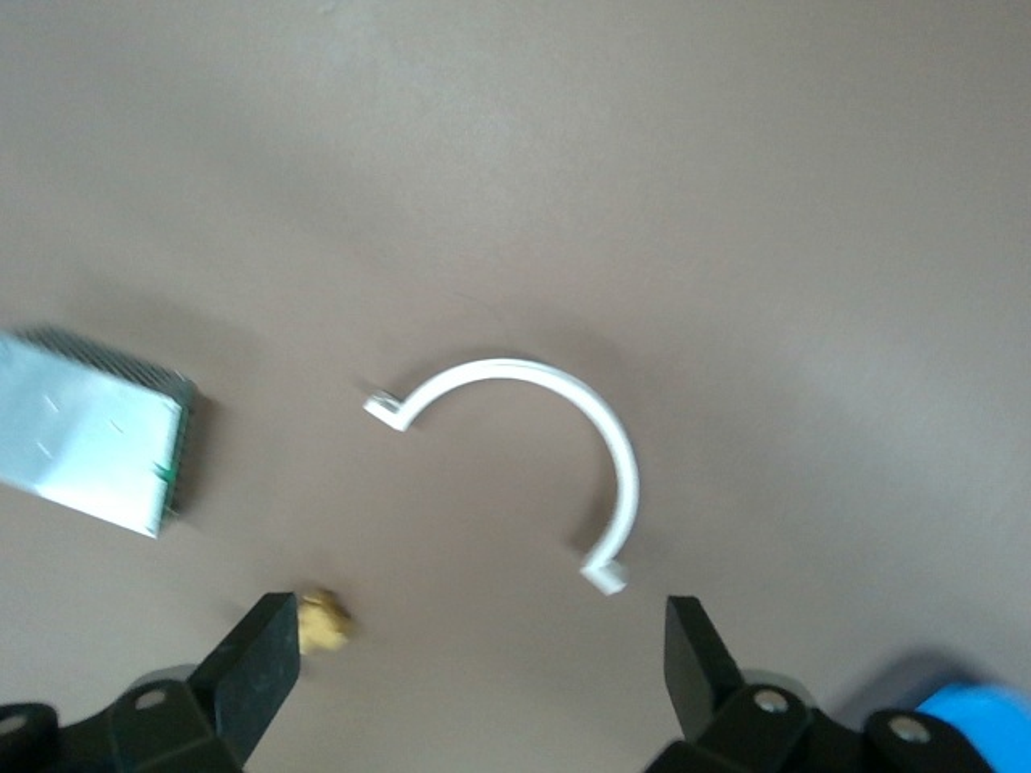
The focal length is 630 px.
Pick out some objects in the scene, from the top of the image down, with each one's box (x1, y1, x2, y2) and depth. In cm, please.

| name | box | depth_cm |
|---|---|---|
| silver metal box | [0, 329, 197, 536] | 39.1 |
| white curved plastic part | [364, 359, 640, 594] | 39.7 |
| small brass part | [298, 589, 354, 655] | 43.3 |
| blue round object | [918, 684, 1031, 773] | 42.5 |

